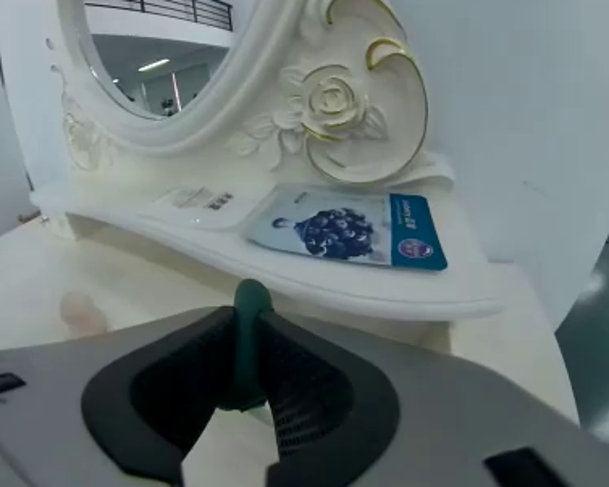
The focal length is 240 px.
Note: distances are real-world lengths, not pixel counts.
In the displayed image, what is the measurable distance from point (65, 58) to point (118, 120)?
0.646 ft

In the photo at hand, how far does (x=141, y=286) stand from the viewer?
0.266 metres

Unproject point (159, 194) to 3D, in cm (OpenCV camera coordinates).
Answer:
(-18.4, -5.7, 27.0)

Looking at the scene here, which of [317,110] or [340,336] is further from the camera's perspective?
[317,110]

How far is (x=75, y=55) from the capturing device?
8.76 inches

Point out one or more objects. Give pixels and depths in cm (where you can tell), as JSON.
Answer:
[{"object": "raised shelf", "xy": [466, 294]}, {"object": "flat blue-and-white packet", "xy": [354, 228], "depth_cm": 19.6}, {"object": "slim dark-green makeup stick", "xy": [249, 362], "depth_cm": 10.8}]

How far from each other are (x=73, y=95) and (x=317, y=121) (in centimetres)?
46.5

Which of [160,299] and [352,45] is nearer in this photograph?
[352,45]

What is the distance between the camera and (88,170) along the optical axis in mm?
367

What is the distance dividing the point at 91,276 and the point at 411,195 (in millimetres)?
412

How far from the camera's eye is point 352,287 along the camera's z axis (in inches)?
6.04

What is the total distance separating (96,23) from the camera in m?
1.678

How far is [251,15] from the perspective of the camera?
0.512 feet

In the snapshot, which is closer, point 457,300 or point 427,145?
point 457,300

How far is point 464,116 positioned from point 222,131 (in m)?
0.250

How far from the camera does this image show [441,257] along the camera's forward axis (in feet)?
0.534

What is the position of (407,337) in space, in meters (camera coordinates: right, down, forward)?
(0.083, 0.076, 0.197)

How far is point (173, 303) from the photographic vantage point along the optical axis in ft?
0.815
